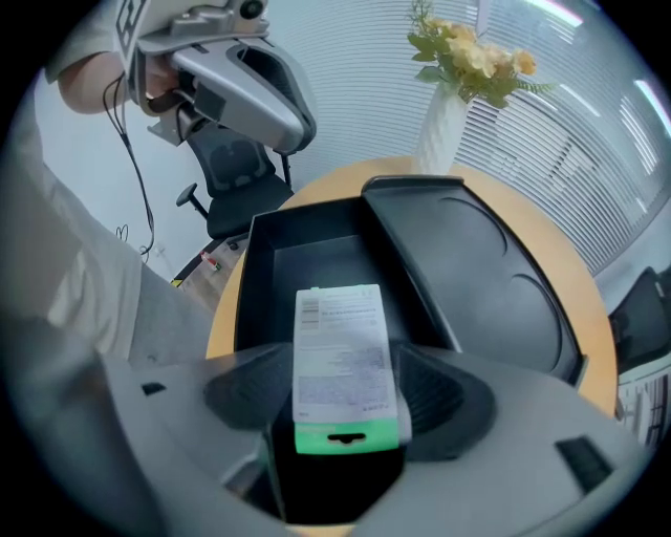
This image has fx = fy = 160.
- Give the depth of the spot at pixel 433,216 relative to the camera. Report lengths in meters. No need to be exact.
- 0.13 meters.
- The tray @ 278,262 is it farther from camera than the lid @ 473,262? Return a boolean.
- True
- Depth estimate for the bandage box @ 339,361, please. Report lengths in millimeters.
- 94 millimeters.
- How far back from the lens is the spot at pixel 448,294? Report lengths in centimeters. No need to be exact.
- 9 centimeters.
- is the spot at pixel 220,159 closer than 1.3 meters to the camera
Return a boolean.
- True
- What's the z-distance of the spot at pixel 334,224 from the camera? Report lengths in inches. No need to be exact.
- 7 inches.
